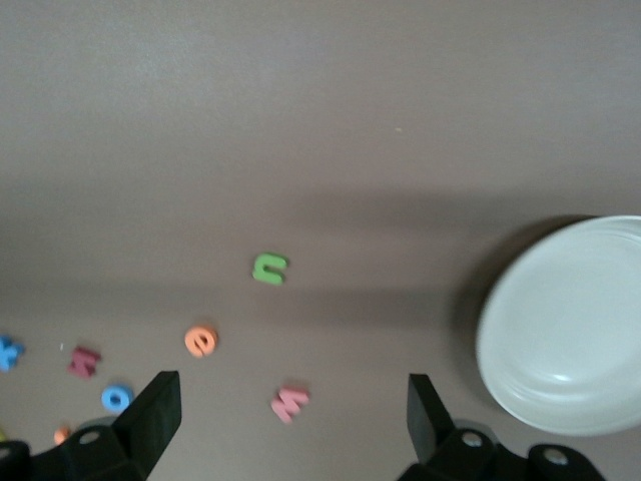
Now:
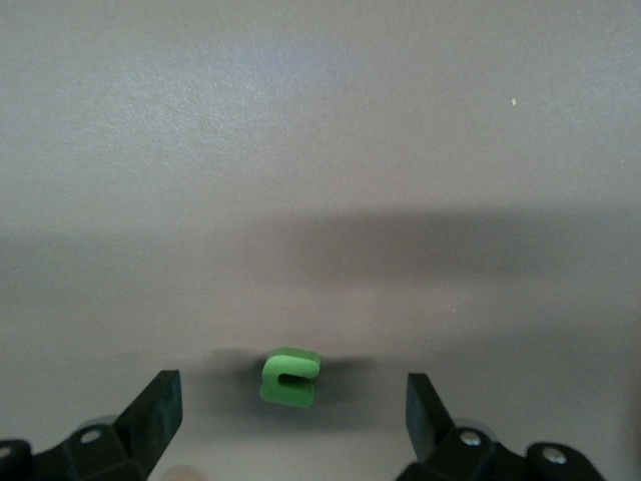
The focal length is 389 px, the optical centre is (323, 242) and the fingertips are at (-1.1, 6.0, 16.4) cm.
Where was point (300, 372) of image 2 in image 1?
[276, 265]
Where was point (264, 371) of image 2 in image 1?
[256, 262]
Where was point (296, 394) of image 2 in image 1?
[272, 276]
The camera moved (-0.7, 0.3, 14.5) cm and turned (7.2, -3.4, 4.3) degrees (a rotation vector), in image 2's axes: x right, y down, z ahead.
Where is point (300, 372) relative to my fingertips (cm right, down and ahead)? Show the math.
Match in image 1: (276, 265)
Lens distortion: small
Without the rotation = (276, 265) rotated by (-7.2, 3.4, -4.3) degrees = (302, 317)
Disparity in y = 317 - 372 = -55 px
Pixels from centre = 317 - 242 = 75 px
Depth = (focal length × move down - pixels from centre × move ahead) / disparity = (389 × 0.3 - 75 × 14.5) / (-55) = (116.7 - 1087.5) / (-55) = -970.8 / (-55) = 17.7 cm
Right of the camera = (x - centre x) × depth / focal length = (300 - 323) × 17.7 / 389 = -1.0 cm
Down from the camera = (y - centre y) × depth / focal length = (372 - 242) × 17.7 / 389 = 5.9 cm
Offset = (right, down, depth) - fingertips = (-1.0, 5.9, 17.7) - (-1.1, 6.0, 16.4) = (0.1, -0.1, 1.3) cm
Between the fingers? maybe
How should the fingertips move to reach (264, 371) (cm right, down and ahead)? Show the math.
Match in image 1: (256, 262)
Lens distortion: small
Without the rotation = (256, 262) rotated by (-7.2, 3.4, -4.3) degrees = (282, 315)
Disparity in y = 315 - 371 = -56 px
Pixels from centre = 315 - 242 = 73 px
Depth = (focal length × move down - pixels from centre × move ahead) / disparity = (389 × 0.3 - 73 × 14.5) / (-56) = (116.7 - 1058.5) / (-56) = -941.8 / (-56) = 16.8 cm
Right of the camera = (x - centre x) × depth / focal length = (264 - 323) × 16.8 / 389 = -2.5 cm
Down from the camera = (y - centre y) × depth / focal length = (371 - 242) × 16.8 / 389 = 5.6 cm
Offset = (right, down, depth) - fingertips = (-2.5, 5.6, 16.8) - (-1.1, 6.0, 16.4) = (-1.4, -0.4, 0.4) cm
Between the fingers? yes
